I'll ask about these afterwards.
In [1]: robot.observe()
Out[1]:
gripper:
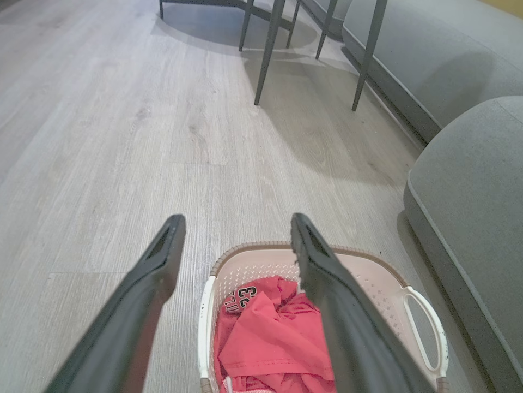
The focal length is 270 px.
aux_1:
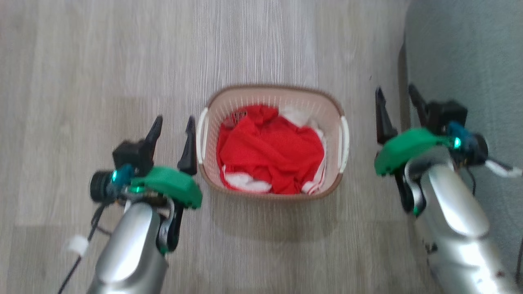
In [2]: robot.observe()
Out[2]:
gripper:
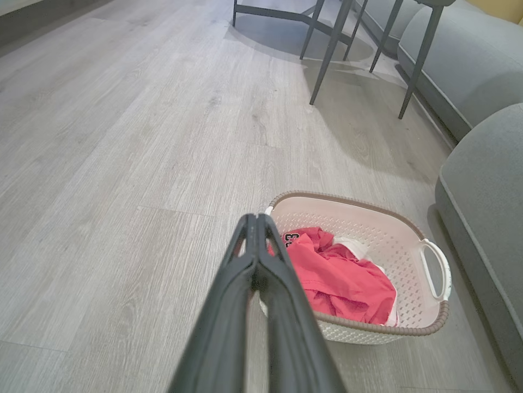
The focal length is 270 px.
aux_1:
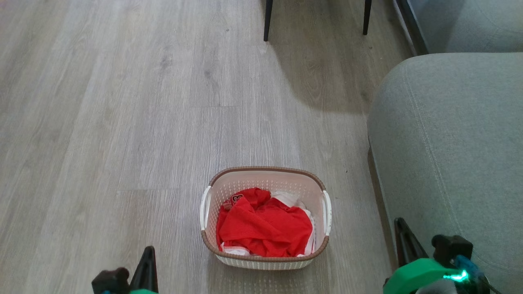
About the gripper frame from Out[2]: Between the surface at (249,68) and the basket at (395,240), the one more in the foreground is the basket at (395,240).
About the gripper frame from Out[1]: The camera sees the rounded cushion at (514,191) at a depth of 41.0 cm.
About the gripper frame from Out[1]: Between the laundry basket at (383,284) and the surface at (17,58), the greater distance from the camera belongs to the surface at (17,58).
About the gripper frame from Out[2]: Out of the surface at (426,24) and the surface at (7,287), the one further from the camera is the surface at (426,24).
